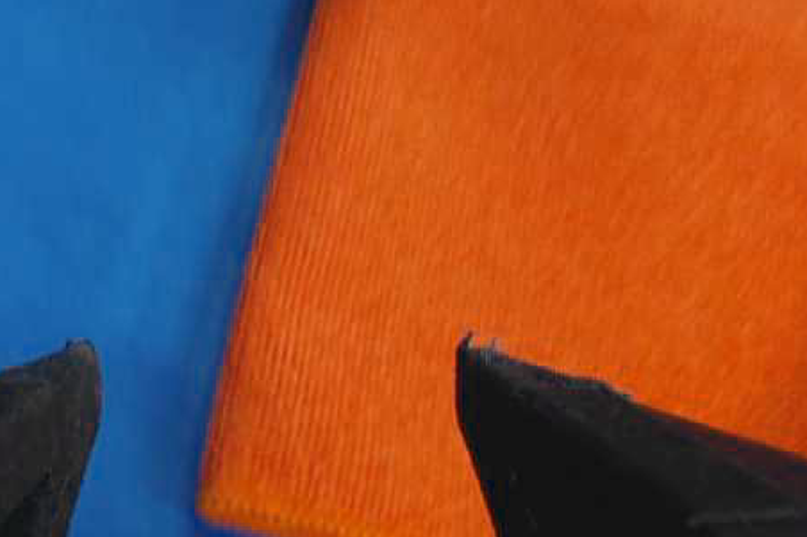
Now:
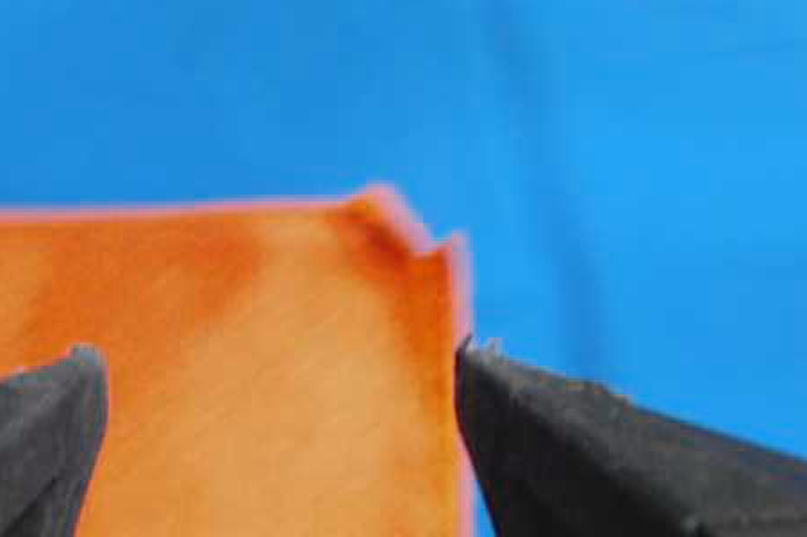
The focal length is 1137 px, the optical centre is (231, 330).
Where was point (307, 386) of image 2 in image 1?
out of view
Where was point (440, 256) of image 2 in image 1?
out of view
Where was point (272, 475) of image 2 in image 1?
out of view
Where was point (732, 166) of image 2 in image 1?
out of view
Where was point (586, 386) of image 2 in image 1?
on the gripper
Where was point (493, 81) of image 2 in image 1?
out of view
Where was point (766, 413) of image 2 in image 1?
out of view
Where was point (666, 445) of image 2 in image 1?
on the gripper
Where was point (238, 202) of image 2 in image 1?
out of view
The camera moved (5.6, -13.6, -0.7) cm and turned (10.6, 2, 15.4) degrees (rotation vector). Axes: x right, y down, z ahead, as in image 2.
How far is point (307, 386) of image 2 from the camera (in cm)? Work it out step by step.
Match in image 1: out of view, so can't triangulate
Depth ≈ 33.3 cm
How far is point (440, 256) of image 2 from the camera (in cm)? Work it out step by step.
Match in image 1: out of view, so can't triangulate
Depth ≈ 35.6 cm
